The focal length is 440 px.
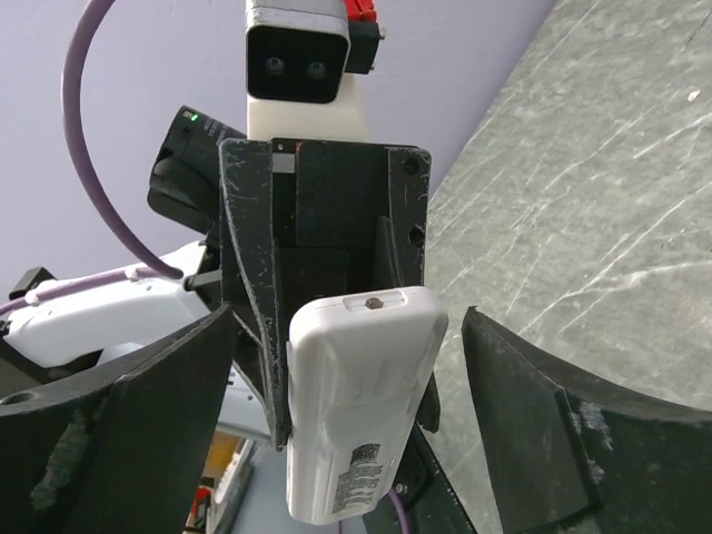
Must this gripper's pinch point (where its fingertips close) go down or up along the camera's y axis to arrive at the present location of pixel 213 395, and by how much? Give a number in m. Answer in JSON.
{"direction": "down", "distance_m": 0.020}

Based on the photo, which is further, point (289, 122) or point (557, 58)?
point (557, 58)

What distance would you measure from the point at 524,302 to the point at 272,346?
14.25 inches

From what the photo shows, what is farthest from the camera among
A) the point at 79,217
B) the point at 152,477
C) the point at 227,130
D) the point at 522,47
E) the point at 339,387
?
the point at 522,47

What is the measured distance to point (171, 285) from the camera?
326mm

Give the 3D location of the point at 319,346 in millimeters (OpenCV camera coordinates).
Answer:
(-12, 22, 120)

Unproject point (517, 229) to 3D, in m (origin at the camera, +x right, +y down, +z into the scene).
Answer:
(0.181, -0.041, 0.515)

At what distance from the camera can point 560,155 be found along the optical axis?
0.508m

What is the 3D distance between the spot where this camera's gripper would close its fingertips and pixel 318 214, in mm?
71

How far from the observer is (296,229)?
0.668 feet

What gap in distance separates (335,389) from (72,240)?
0.679 meters

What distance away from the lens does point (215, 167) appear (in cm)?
25.6

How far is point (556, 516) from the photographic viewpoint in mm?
80

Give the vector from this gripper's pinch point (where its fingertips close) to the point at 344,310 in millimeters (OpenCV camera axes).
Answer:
(0, -5, -26)

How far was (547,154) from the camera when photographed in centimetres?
52.6

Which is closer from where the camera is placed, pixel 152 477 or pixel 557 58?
pixel 152 477

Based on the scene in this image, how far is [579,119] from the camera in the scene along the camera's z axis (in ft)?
1.664

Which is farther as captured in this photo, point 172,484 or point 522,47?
point 522,47

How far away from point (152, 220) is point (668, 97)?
669 millimetres

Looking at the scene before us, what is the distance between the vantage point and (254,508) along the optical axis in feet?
2.565

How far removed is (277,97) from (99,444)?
0.536 ft

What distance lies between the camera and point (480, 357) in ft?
0.425

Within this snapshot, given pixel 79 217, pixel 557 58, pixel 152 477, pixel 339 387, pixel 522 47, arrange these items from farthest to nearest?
pixel 522 47 > pixel 79 217 > pixel 557 58 > pixel 339 387 > pixel 152 477

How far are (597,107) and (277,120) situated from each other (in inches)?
17.05

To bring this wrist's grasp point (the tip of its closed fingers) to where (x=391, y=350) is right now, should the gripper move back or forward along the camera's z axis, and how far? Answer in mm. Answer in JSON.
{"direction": "back", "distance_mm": 21}

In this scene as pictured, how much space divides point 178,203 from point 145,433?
0.680 ft

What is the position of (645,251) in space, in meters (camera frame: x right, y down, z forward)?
(0.240, -0.011, 0.369)
